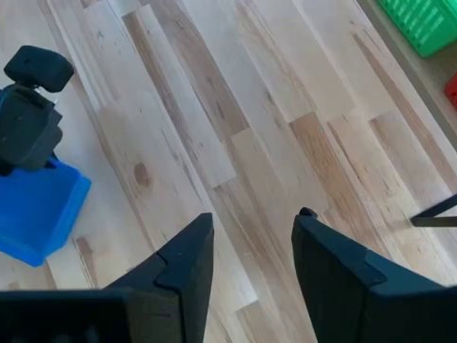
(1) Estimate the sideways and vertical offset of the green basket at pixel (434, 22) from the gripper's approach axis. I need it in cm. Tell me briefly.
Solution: You'd move 13 cm to the right and 8 cm up.
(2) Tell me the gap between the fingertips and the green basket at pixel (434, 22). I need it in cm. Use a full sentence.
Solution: Measured from the fingertips, the green basket is 21 cm away.
